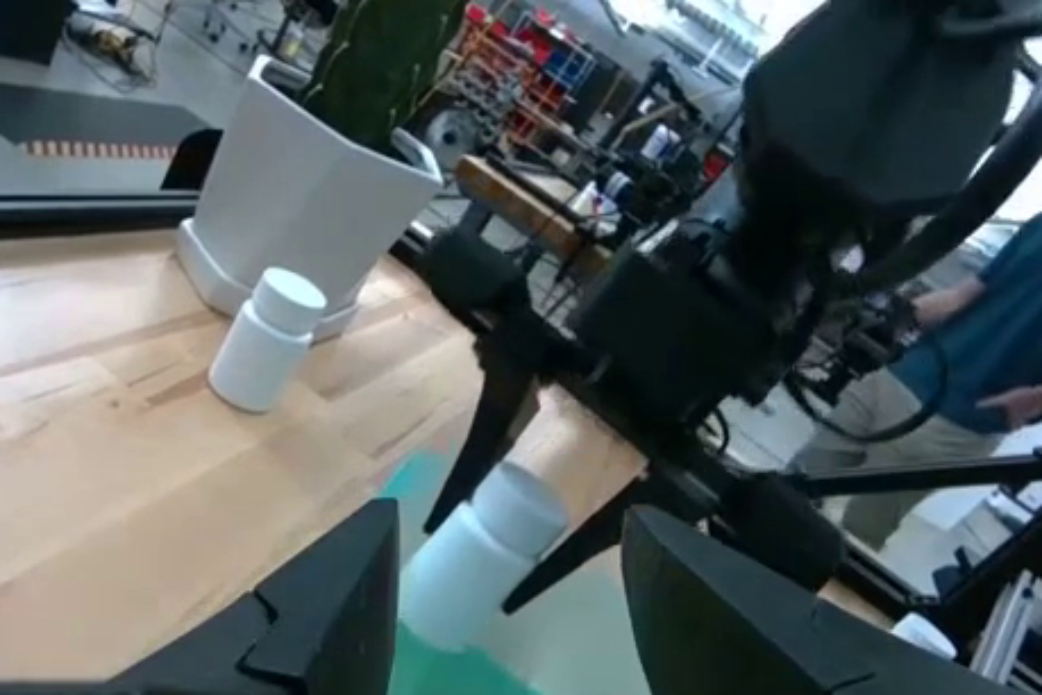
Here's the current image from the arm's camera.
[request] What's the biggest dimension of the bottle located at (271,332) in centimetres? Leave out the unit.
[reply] 7.9
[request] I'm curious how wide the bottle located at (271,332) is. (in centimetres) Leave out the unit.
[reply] 4.1
